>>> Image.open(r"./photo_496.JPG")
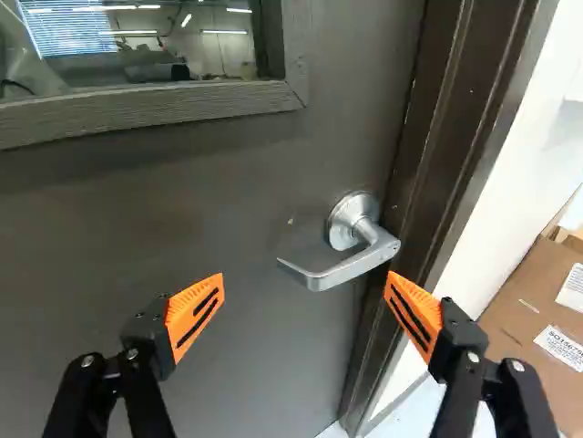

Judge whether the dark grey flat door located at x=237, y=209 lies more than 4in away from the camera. Yes.
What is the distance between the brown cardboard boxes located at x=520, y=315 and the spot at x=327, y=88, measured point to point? 43.9in.
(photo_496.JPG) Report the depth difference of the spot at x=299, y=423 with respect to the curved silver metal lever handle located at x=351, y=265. 16.3in.
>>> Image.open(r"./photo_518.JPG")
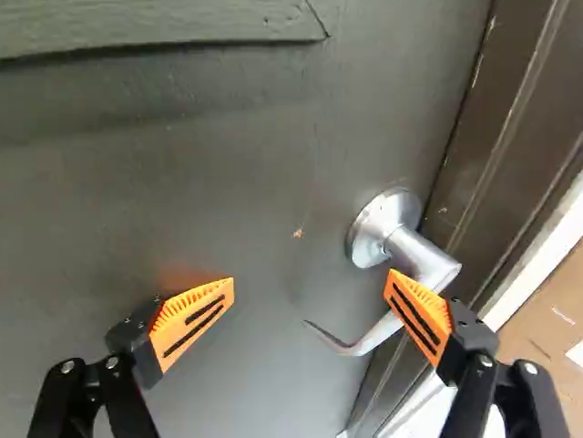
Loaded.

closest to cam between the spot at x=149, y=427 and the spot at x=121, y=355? The spot at x=149, y=427.
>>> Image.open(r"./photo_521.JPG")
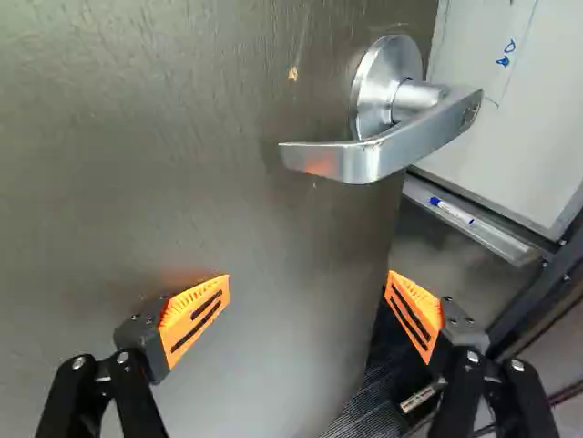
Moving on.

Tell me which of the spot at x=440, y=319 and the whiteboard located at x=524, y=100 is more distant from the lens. The whiteboard located at x=524, y=100.
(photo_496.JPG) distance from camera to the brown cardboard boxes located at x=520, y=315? 31.7in.
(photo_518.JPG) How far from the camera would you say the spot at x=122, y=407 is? 3.2in.
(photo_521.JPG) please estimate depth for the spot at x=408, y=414 28.4in.
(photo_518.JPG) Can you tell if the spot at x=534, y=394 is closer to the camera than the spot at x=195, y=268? Yes.
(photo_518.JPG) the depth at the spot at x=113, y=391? 3.5in.
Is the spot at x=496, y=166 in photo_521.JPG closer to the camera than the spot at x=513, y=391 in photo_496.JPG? No.
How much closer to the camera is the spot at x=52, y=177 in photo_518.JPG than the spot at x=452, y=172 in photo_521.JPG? 19.1in.
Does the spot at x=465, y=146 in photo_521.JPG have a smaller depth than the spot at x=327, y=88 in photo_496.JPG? No.
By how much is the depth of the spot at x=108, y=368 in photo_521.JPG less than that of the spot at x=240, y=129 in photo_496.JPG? 3.1in.
